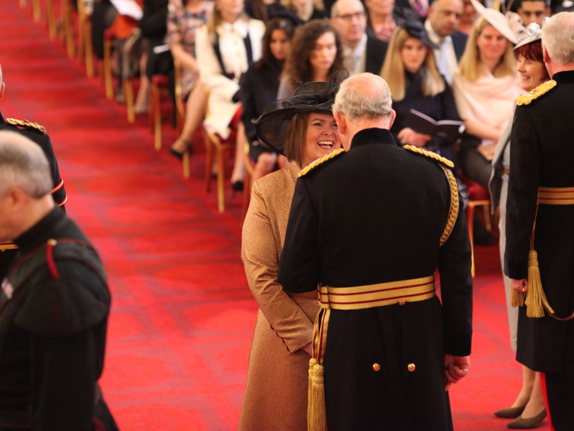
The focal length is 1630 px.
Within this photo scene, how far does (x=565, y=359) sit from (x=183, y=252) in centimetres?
526

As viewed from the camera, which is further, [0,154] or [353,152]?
[353,152]

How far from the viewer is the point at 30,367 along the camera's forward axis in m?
3.73

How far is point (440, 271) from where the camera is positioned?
15.4 ft

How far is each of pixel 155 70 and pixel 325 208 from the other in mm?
10288

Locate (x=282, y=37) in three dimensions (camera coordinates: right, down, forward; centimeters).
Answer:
(-3, -118, 1080)

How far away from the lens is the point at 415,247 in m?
4.49

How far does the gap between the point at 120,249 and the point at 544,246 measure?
5.39m

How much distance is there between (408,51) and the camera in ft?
32.8

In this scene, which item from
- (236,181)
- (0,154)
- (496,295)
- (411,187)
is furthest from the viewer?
(236,181)

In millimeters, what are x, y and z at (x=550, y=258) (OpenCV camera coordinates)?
(982, 161, 6075)

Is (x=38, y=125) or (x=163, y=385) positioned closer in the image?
(x=38, y=125)

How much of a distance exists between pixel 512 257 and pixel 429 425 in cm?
152

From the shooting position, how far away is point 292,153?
5.32 metres

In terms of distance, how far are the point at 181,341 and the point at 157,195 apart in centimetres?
455

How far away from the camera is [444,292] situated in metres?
4.69

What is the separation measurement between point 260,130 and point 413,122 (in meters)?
4.13

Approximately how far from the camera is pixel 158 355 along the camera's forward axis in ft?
27.2

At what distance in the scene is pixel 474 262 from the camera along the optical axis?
10723 millimetres

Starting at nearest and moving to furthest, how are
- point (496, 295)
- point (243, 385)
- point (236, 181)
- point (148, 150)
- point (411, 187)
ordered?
point (411, 187) < point (243, 385) < point (496, 295) < point (236, 181) < point (148, 150)

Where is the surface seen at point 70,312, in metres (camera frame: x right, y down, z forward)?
(-0.47, 0.21, 3.56)

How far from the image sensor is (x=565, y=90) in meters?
5.84

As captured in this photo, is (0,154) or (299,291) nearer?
(0,154)
